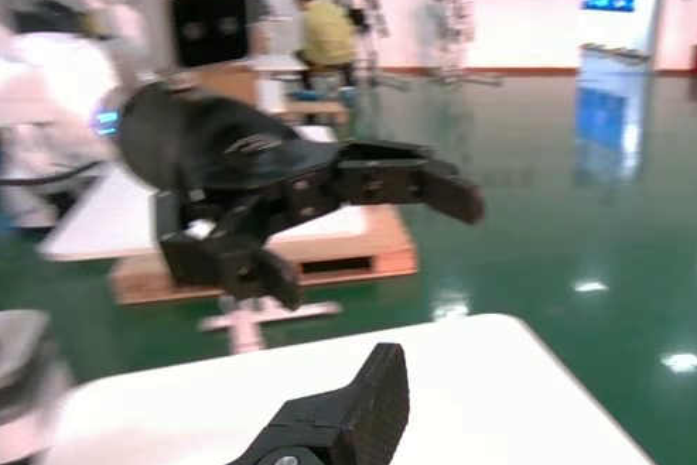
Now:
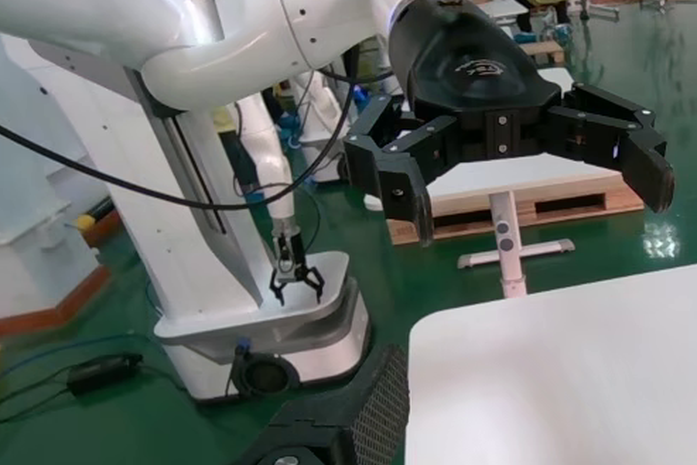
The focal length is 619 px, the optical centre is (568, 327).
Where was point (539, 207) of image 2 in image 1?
[304, 267]
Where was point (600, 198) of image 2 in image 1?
[368, 261]
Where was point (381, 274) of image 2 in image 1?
[106, 337]
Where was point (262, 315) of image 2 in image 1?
out of view
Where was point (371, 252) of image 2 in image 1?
[92, 311]
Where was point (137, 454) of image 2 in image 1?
out of view
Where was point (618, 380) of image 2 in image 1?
hidden
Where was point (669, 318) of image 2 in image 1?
hidden
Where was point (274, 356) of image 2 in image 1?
out of view
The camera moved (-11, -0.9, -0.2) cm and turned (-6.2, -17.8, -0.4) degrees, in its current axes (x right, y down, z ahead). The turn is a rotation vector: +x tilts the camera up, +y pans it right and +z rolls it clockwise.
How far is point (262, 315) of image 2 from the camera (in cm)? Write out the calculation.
Same point in image 1: out of view, so can't triangulate
Depth by eye ~ 156.8 cm
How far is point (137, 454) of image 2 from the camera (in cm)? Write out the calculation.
Same point in image 1: out of view, so can't triangulate
Depth by eye ~ 160.2 cm
